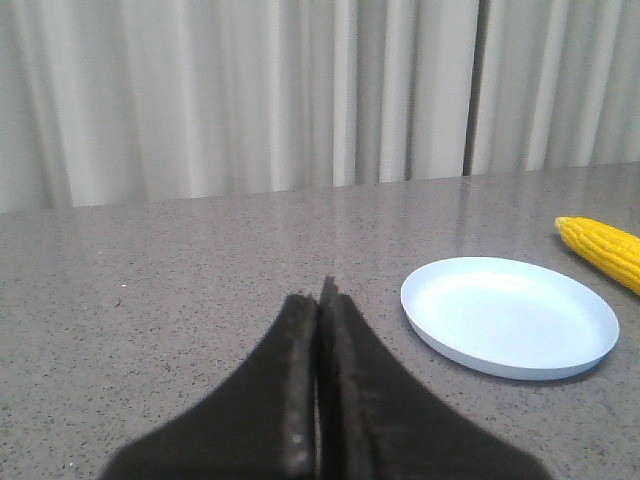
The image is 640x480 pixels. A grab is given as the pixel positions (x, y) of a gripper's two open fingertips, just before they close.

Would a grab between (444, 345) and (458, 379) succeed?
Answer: No

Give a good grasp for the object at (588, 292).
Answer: [[385, 331], [439, 319]]

